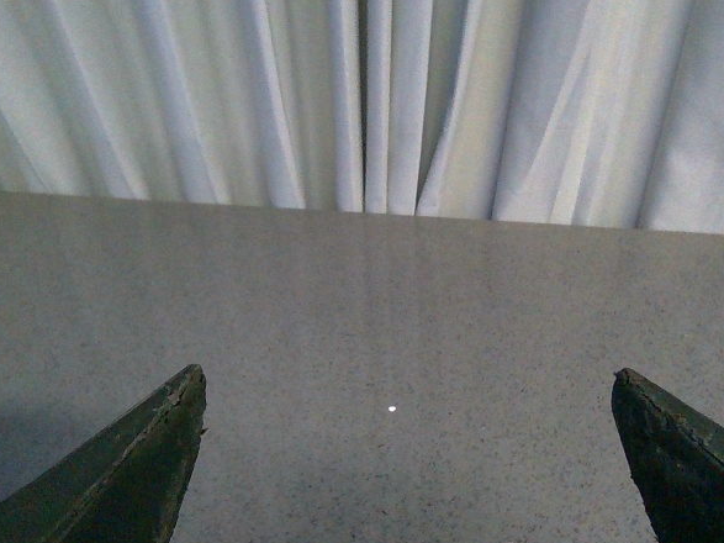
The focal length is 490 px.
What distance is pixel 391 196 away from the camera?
673 mm

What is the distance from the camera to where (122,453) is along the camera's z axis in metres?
0.07

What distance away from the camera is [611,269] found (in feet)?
1.81

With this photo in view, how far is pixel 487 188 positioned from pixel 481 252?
0.11 m

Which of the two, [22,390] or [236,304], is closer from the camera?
[22,390]

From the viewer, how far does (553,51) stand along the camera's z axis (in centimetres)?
50.5

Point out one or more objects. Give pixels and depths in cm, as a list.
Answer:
- pale curtain (380, 82): 57.5 cm

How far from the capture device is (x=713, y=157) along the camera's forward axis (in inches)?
21.25

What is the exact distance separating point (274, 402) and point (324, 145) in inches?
15.33

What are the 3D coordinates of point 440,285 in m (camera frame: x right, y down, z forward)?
(0.087, 0.016, 0.541)

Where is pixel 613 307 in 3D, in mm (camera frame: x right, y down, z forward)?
(255, 37, 491)

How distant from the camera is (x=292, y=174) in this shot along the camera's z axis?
0.69m

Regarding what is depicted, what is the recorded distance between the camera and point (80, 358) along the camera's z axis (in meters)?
0.46

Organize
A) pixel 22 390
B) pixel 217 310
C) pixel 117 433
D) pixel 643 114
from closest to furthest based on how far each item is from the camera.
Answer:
pixel 117 433 → pixel 22 390 → pixel 217 310 → pixel 643 114

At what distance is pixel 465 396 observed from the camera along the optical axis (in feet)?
1.32

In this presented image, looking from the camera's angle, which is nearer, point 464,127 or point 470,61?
point 470,61

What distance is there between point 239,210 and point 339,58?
0.884 ft

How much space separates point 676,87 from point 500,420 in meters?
0.43
